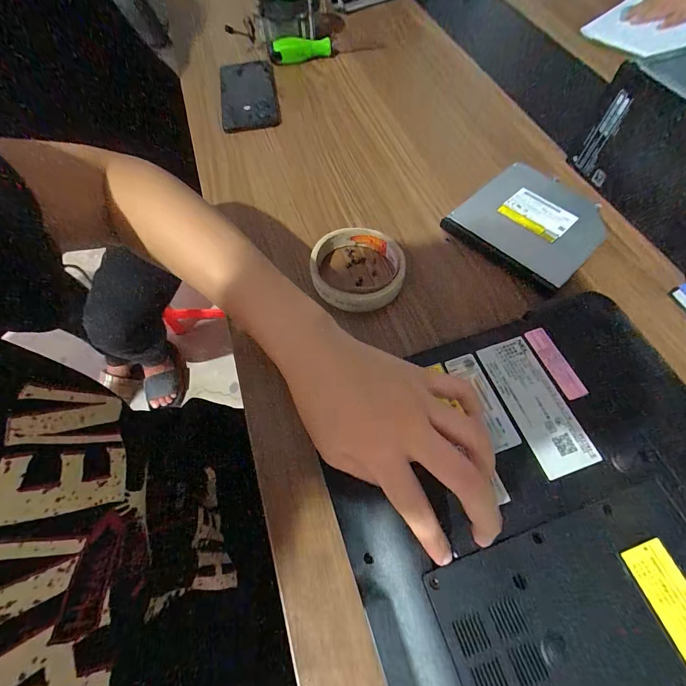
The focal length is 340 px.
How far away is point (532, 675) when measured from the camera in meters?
0.175

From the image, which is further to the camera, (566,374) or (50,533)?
(566,374)

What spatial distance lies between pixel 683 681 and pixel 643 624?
1.00 inches

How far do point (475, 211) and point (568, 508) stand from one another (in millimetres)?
279

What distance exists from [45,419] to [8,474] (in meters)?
0.041

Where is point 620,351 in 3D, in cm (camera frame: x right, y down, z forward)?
(20.4, 0.6, 25.0)

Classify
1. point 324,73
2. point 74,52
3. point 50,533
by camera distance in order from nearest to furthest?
point 50,533
point 74,52
point 324,73

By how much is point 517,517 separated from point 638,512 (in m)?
0.072

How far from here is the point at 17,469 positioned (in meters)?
0.171

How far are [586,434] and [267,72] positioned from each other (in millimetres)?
655

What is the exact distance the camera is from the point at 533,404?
239mm

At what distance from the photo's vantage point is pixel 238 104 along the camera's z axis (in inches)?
24.57

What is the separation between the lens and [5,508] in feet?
0.547

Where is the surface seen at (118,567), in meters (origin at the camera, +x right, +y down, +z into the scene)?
(-0.137, 0.137, 0.208)

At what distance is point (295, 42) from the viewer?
49.9 cm

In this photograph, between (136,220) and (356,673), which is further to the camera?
(136,220)

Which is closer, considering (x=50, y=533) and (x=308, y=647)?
(x=50, y=533)

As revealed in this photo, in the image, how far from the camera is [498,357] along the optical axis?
0.254m

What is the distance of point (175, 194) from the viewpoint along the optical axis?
258 mm

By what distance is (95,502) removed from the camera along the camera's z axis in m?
0.200

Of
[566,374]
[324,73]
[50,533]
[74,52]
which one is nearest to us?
[50,533]

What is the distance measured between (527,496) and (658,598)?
77mm

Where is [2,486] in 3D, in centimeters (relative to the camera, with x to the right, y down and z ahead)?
(-16.6, 7.0, 16.6)
